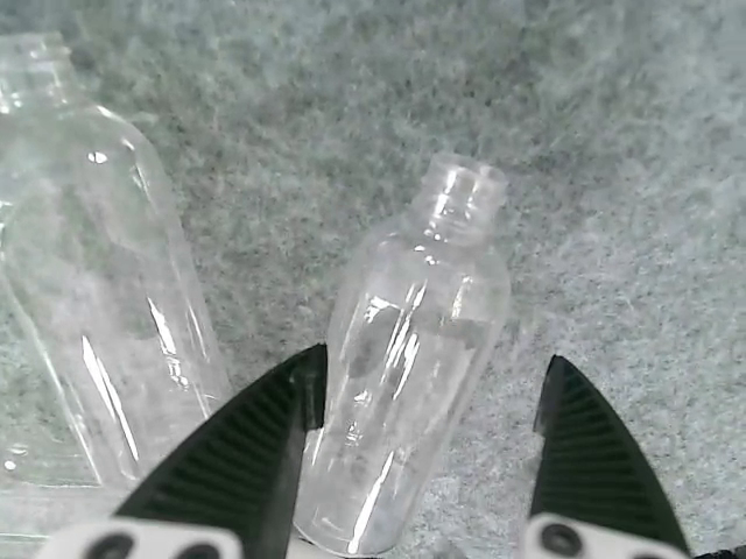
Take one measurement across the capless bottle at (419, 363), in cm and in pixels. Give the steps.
True size ≈ 5.1 cm
Opposite edges: (329, 324), (472, 386)
Size in pixels = √((472 − 329)² + (386 − 324)²) = 156 px
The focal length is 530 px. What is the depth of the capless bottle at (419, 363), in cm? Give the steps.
Distance = focal length × true size / size in pixels = 530 × 5.1 / 156 = 17.3 cm
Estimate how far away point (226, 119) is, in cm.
13.5
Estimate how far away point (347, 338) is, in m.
0.164
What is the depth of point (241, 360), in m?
0.172
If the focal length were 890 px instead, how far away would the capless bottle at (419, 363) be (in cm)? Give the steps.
Distance = focal length × true size / size in pixels = 890 × 5.1 / 156 = 29.1 cm
